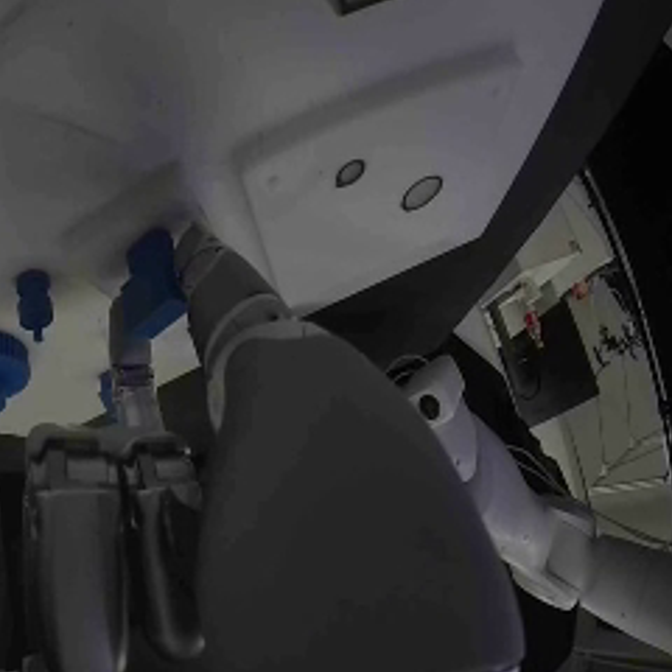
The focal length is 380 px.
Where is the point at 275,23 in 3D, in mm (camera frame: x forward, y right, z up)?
(90, -12, 68)

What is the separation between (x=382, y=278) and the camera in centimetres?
28.1

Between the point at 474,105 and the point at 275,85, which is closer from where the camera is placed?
the point at 275,85

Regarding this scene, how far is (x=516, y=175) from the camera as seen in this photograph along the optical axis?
9.52 inches

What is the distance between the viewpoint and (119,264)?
0.405 ft

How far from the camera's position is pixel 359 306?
1.066ft

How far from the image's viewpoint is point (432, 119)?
5.48 inches

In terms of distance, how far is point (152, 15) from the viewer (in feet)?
0.231

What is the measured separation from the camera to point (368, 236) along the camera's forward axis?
20.1 cm

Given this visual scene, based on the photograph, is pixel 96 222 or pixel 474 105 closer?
pixel 96 222

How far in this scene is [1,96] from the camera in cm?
5.9

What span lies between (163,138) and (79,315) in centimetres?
9.1

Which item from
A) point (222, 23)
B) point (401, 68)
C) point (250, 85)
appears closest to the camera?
point (222, 23)

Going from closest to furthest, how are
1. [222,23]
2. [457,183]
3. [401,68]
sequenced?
[222,23], [401,68], [457,183]

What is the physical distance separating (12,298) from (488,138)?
21.6 centimetres

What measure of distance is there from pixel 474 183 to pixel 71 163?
0.631ft

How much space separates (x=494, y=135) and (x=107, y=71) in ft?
0.530

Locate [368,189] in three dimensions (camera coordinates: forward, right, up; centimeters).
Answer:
(16.2, 1.5, 5.0)

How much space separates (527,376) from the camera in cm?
172.7

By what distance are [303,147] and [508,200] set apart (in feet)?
0.663

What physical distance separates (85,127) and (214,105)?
3.8 cm

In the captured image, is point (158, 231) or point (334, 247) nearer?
point (158, 231)

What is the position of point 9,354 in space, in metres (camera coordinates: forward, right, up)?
(0.124, -0.143, -0.003)
